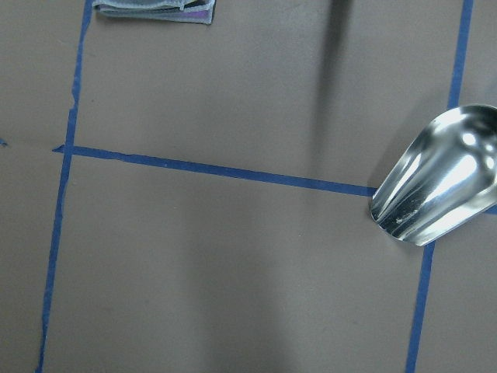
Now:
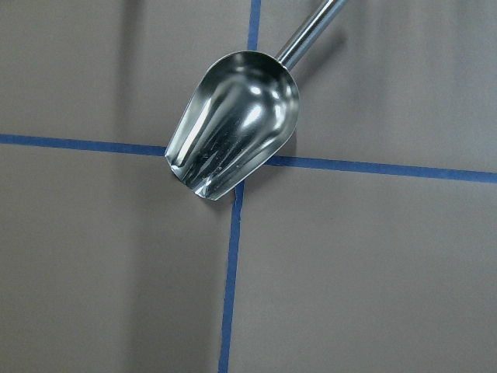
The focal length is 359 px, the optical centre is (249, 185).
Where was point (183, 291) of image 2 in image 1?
[369, 327]
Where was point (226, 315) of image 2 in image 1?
[411, 354]
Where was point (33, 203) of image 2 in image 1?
[221, 231]
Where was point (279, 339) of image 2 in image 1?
out of view
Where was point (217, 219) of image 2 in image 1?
[408, 260]
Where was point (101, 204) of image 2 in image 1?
[290, 238]
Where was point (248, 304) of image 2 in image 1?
[433, 345]
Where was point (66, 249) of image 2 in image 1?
[253, 278]
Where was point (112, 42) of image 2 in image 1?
[310, 78]
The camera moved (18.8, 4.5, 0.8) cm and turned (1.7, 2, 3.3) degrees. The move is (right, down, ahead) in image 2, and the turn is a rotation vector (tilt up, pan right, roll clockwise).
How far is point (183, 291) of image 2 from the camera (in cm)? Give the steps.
Match in image 1: (369, 327)
Lens distortion: small
Without the rotation = (369, 327) rotated by (-1.7, -2, -3.3) degrees = (365, 331)
Shift in x = 365 - 183 = 182 px
Pixels from centre = 365 - 249 = 116 px
Depth = (focal length * move right - pixels from centre * move ahead) / shift = (359 * 18.8 - 116 * 0.8) / 182 = (6749.2 - 92.8) / 182 = 6656.4 / 182 = 36.6 cm
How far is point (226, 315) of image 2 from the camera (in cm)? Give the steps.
Match in image 1: (411, 354)
Lens distortion: small
Without the rotation = (411, 354) rotated by (-1.7, -2, -3.3) degrees = (408, 355)
Shift in x = 408 - 226 = 182 px
Pixels from centre = 408 - 249 = 159 px
Depth = (focal length * move right - pixels from centre * move ahead) / shift = (359 * 18.8 - 159 * 0.8) / 182 = (6749.2 - 127.2) / 182 = 6622 / 182 = 36.4 cm
